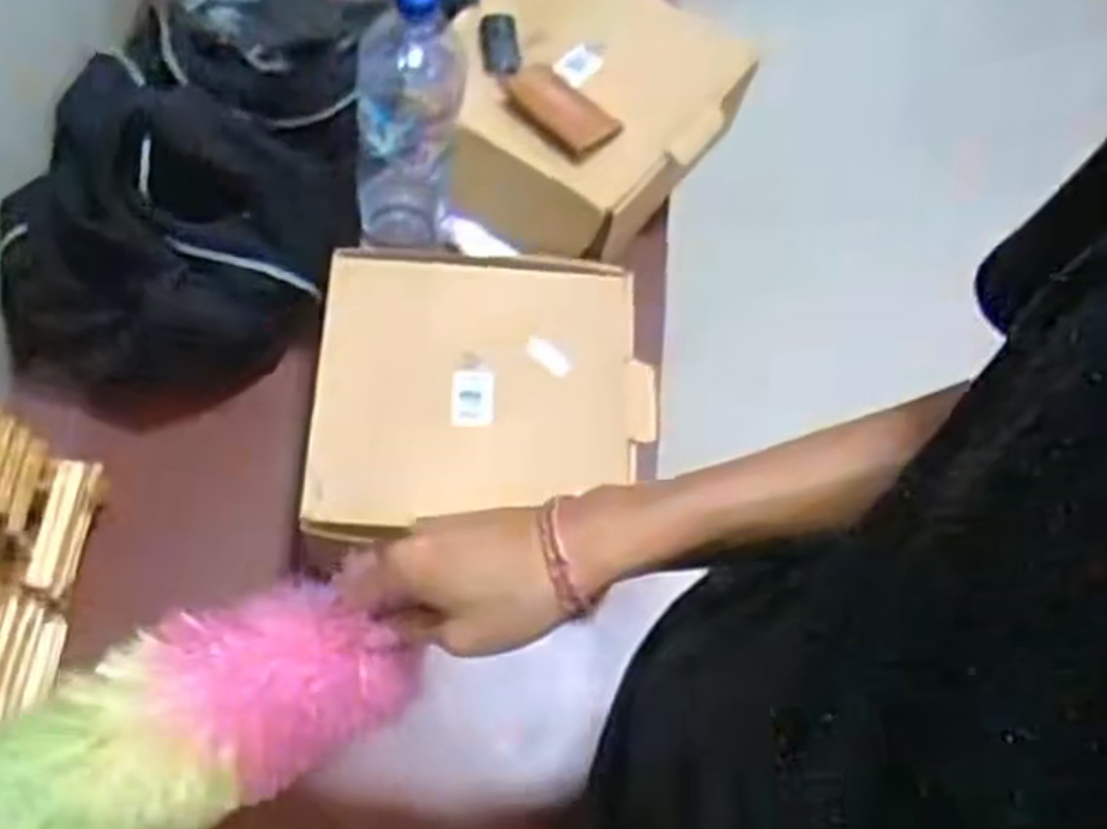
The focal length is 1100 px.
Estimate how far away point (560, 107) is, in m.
1.008
